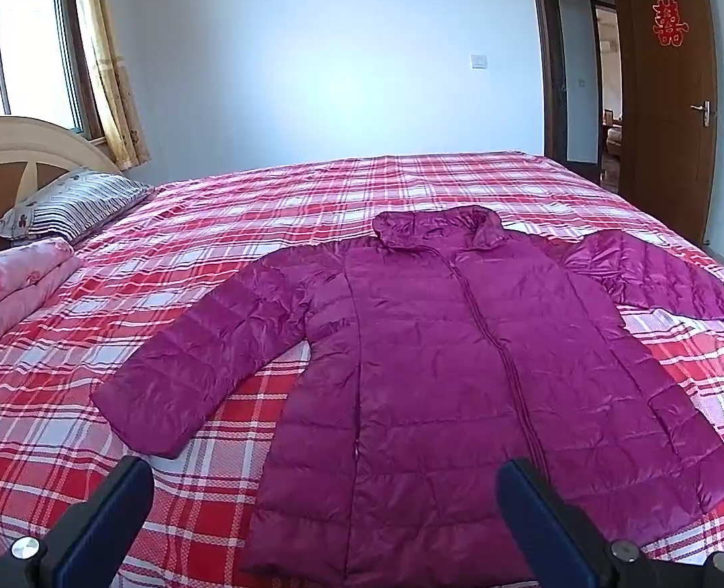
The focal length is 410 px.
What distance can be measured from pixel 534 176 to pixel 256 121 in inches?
66.84

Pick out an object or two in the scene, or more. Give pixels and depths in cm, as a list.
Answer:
- shiny magenta quilted jacket (453, 375): 38.2 cm
- red-and-white plaid cover (353, 213): 89.9 cm

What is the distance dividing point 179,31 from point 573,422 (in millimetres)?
2631

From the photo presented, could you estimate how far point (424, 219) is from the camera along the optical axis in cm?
72.4

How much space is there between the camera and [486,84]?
2190mm

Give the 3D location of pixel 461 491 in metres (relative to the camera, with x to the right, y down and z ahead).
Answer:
(0.080, 0.149, 0.285)

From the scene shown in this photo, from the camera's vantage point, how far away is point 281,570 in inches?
9.44

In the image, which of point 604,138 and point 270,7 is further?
point 604,138

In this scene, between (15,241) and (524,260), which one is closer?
(524,260)

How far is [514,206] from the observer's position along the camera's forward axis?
89.0 cm

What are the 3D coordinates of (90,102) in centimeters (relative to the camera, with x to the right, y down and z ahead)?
(-129.5, -99.9, 155.8)

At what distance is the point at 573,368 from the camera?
382 mm

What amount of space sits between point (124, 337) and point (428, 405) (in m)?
0.43

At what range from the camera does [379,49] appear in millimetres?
2088

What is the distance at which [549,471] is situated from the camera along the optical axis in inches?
11.18

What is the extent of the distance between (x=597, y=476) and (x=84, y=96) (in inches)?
90.18

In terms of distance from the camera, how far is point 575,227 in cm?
75.7

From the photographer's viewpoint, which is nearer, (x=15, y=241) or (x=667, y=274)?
(x=667, y=274)
